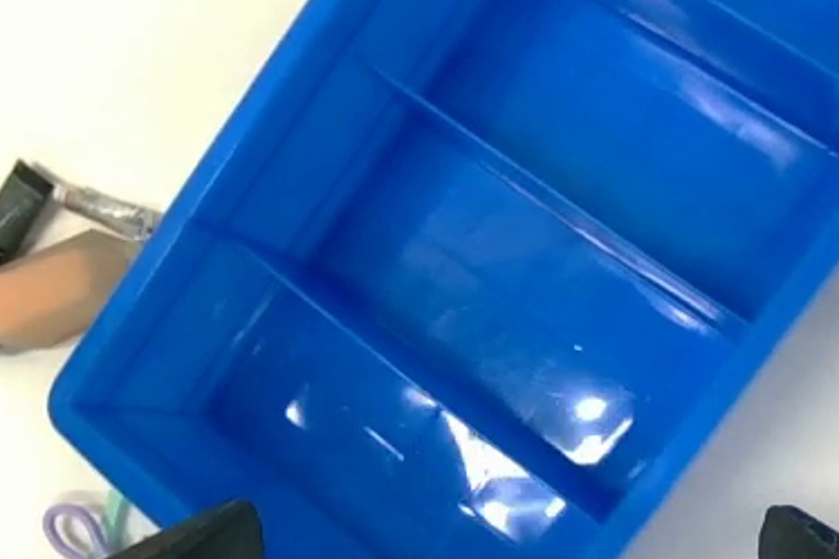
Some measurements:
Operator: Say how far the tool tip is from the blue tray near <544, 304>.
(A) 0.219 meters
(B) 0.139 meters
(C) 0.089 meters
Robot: A
